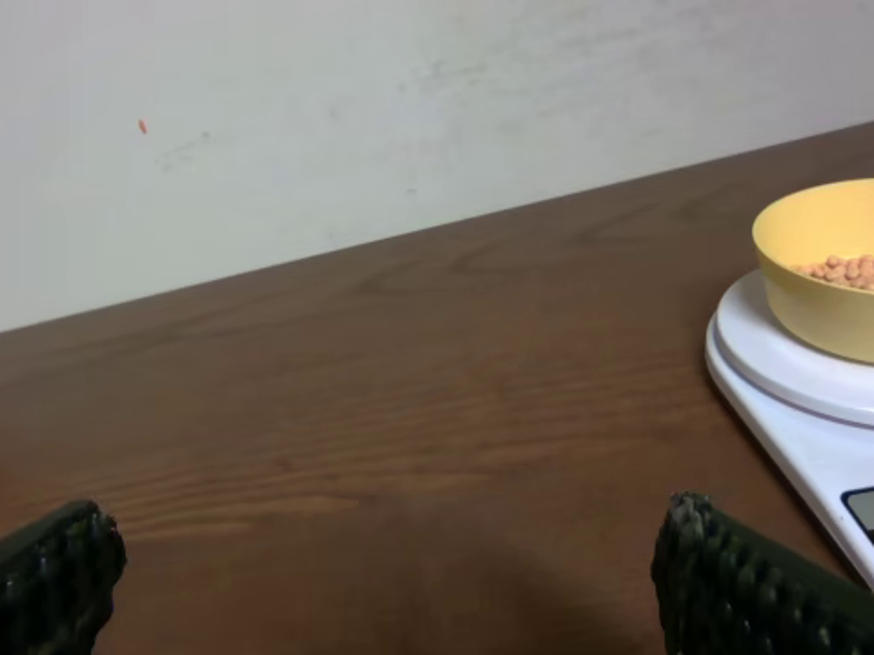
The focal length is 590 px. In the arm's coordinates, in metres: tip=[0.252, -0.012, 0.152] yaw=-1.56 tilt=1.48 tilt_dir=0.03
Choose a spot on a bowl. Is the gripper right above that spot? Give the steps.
Bowl: at (871, 266)
Where the gripper would land: below the picture
Error right in the picture: about 0.236 m
Error up in the picture: about 0.221 m
Picture right, in the arm's axes = (cos(yaw), sin(yaw)) = (cos(-1.56), sin(-1.56)) = (0.011, -1.000)
Picture up, in the arm's axes = (-sin(yaw), cos(yaw)) = (1.000, 0.011)
Move = error right * picture right + error up * picture up = 0.236 * (0.011, -1.000) + 0.221 * (1.000, 0.011) = (0.224, -0.234) m
Target = tip + move = (0.252, -0.012) + (0.224, -0.234) = (0.476, -0.246) m
Distance to move = sqrt(0.224^2 + (-0.234)^2) = 0.324 m
Lined up (within 0.02 m)? 0.324 >= 0.02, so no
